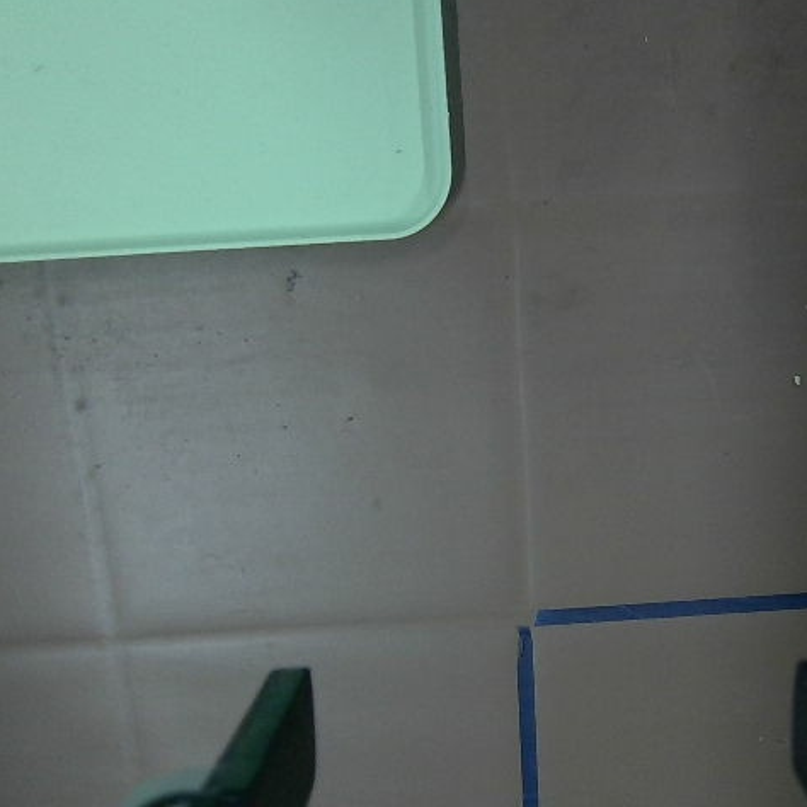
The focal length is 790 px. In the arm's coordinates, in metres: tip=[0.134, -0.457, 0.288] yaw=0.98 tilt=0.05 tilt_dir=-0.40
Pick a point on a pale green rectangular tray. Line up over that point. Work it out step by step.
Pale green rectangular tray: pixel (121, 121)
Going straight down, the gripper lands at: (508, 426)
Error right in the picture ≈ -0.199 m
Error up in the picture ≈ 0.168 m
Picture right, in the arm's axes = (cos(yaw), sin(yaw)) = (cos(0.98), sin(0.98)) = (0.557, 0.830)
Picture up, in the arm's axes = (-sin(yaw), cos(yaw)) = (-0.830, 0.557)
Move = error right * picture right + error up * picture up = -0.199 * (0.557, 0.830) + 0.168 * (-0.830, 0.557) = (-0.250, -0.072) m
New position = tip + move = (0.134, -0.457) + (-0.250, -0.072) = (-0.116, -0.529) m
Length of the move = sqrt((-0.250)^2 + (-0.072)^2) = 0.260 m
Lined up before moving (within 0.02 m)? 0.260 >= 0.02, so no
